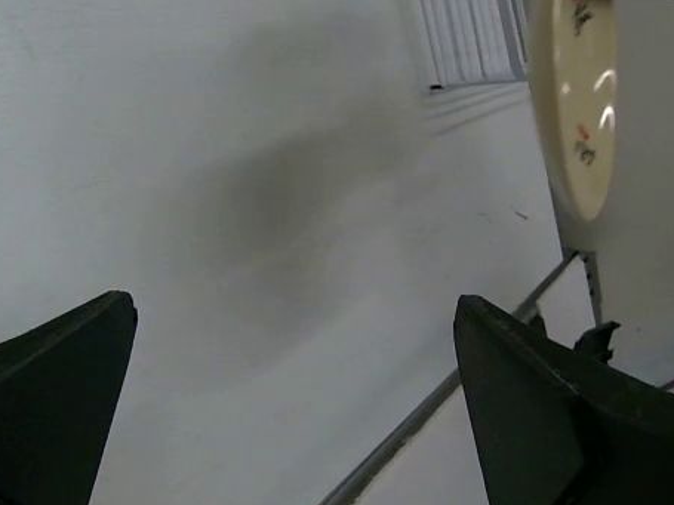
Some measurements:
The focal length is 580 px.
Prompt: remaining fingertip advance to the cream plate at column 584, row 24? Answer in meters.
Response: 0.214 m forward.

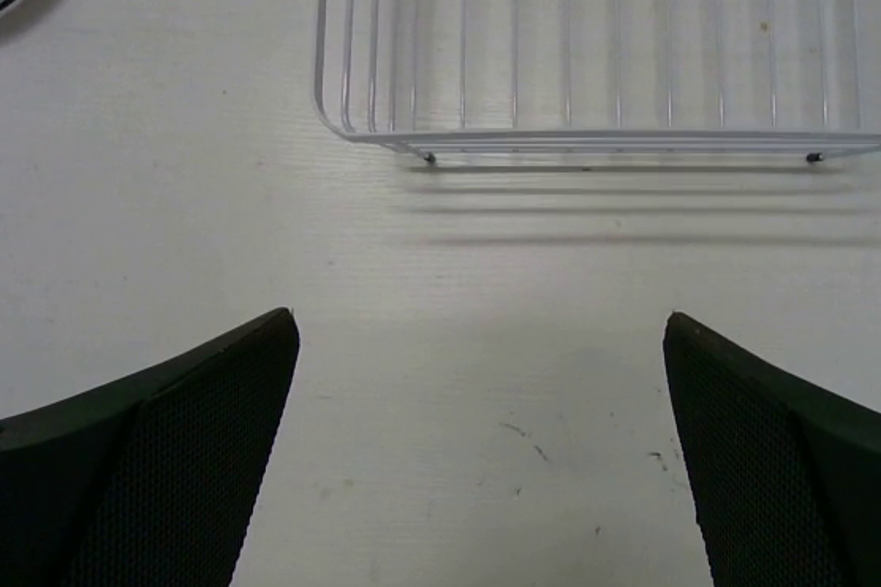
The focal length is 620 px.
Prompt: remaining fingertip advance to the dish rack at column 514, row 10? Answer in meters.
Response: 0.284 m forward.

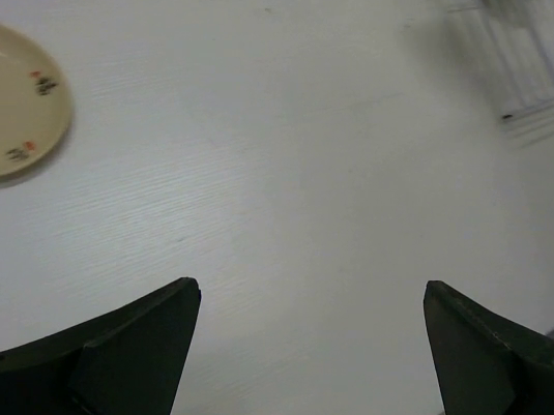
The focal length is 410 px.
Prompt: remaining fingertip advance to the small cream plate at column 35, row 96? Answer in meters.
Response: 0.256 m forward.

